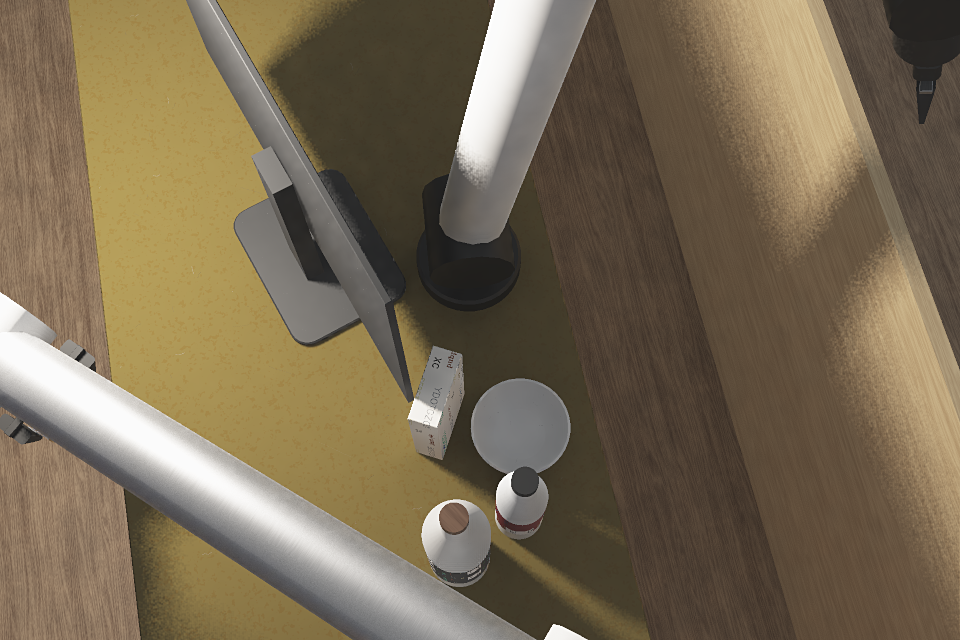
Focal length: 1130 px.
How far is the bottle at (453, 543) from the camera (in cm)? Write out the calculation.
Actual size ~ 7.2 cm
Edges: (423, 543), (490, 543)
Apparent size = 490 - 423 = 67 px
Distance = focal length * actual size / apparent size = 1130 * 7.2 / 67 = 121.4 cm
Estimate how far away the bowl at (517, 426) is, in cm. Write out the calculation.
Actual size ~ 12.4 cm
Edges: (471, 426), (569, 426)
Apparent size = 569 - 471 = 98 px
Distance = focal length * actual size / apparent size = 1130 * 12.4 / 98 = 143.0 cm
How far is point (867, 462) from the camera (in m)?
1.493
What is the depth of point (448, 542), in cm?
118.2
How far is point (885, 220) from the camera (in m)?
1.293
